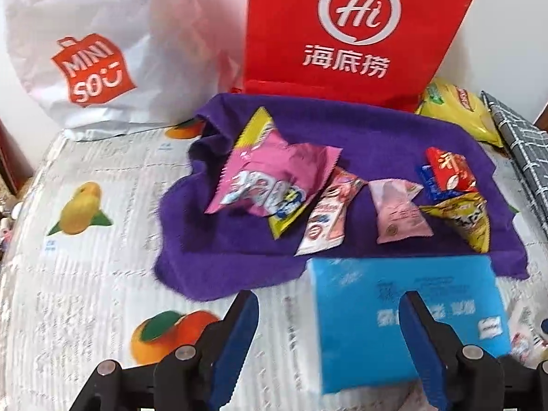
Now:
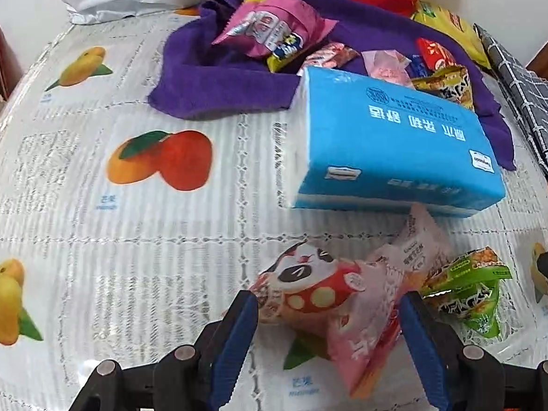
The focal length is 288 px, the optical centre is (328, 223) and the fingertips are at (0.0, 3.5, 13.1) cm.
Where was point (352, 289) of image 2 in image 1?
out of view
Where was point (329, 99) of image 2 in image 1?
[338, 307]
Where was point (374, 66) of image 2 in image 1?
[382, 203]
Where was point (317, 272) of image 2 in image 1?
out of view
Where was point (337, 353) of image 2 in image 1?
out of view
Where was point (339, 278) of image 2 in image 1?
out of view
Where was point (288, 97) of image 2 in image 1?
[296, 274]
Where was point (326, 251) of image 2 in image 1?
out of view
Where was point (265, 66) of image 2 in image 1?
[268, 229]
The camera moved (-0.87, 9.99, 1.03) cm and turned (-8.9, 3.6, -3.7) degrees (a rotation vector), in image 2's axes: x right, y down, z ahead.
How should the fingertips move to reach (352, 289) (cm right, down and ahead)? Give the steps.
In image 1: out of view, so can't triangulate
Depth by eye ≈ 12.1 cm
Right of the camera = (x - centre x) · depth / focal length = (352 - 328) · 12.1 / 288 = 1.0 cm
Down from the camera = (y - centre y) · depth / focal length = (289 - 223) · 12.1 / 288 = 2.8 cm
From the fingertips = (right, down, depth) - fingertips = (1.0, 2.8, 12.1) - (0.0, 3.5, 13.1) = (1.0, -0.7, -1.0) cm
Would the fingertips close on that exact spot? yes
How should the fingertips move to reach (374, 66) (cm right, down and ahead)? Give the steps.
In image 1: (382, 203)
Lens distortion: too large to triangulate
Depth by eye ≈ 25.6 cm
Right of the camera ≈ 4.6 cm
Down from the camera ≈ -15.8 cm
From the fingertips = (right, down, depth) - fingertips = (4.6, -15.8, 25.6) - (0.0, 3.5, 13.1) = (4.6, -19.3, 12.5) cm
Would the fingertips close on that exact spot? no
